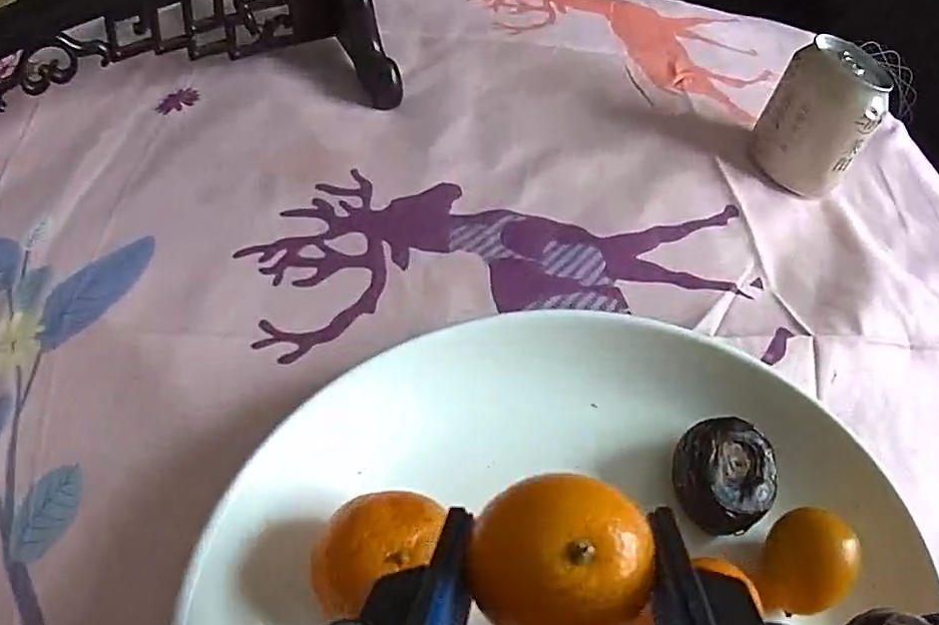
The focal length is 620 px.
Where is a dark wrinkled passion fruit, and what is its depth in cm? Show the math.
Pixel: (727, 479)
Edge pixels: (724, 417), (724, 535)
Size in the image = 535 - 417 = 118 px
True size: about 4.2 cm
Depth = focal length * true size / size in the image = 620 * 4.2 / 118 = 22.1 cm
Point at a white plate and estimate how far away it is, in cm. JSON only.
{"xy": [465, 411], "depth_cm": 20.4}
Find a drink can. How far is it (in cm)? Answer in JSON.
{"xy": [833, 94], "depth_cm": 29.4}
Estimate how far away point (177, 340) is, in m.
0.21
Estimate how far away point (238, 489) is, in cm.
15.5
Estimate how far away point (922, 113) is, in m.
1.06
